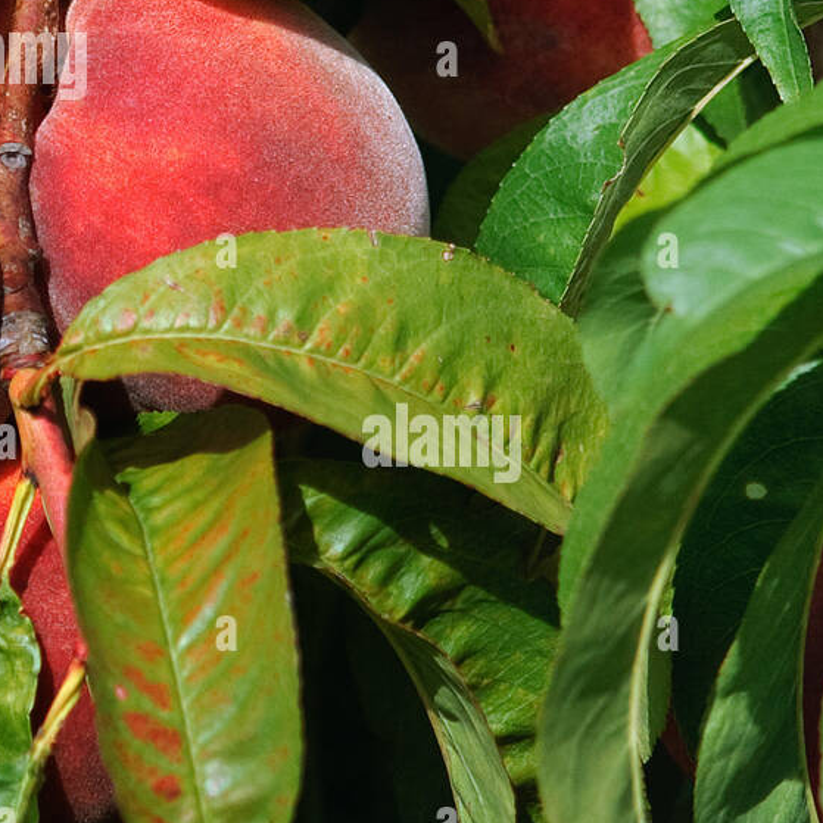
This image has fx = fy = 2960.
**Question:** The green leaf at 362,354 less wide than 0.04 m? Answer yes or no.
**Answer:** yes

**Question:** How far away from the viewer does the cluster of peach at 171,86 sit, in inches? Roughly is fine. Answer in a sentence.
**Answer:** The cluster of peach at 171,86 lies at roughly 17 in from the camera.

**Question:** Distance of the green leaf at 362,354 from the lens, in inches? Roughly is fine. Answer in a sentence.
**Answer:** The green leaf at 362,354 is at a depth of 16 in.

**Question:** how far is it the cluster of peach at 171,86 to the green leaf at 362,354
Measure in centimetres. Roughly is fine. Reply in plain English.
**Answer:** Straight-line distance, the cluster of peach at 171,86 to the green leaf at 362,354: 5 cm.

